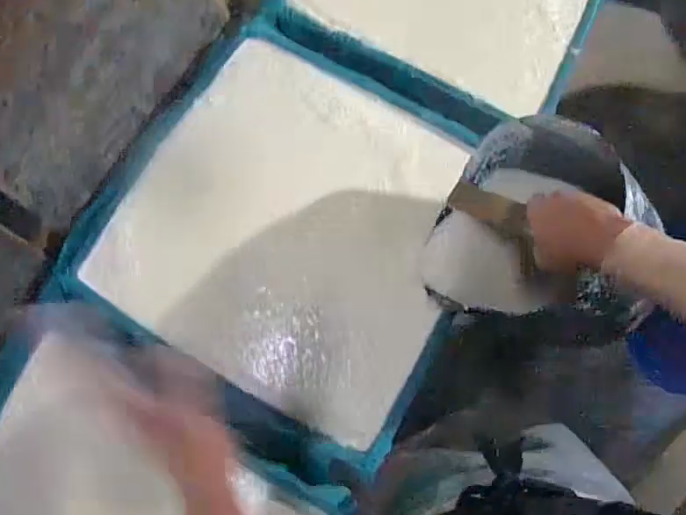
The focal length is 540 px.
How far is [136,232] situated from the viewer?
2.481 feet

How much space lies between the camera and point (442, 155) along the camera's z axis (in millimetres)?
764

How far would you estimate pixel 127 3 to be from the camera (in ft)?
2.14

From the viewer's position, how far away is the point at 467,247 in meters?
0.68

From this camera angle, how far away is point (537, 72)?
82.6 centimetres

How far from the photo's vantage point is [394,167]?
77.0cm

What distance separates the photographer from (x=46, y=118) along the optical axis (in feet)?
2.08

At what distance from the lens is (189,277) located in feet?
2.45

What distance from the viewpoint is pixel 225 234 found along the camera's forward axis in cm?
76.1
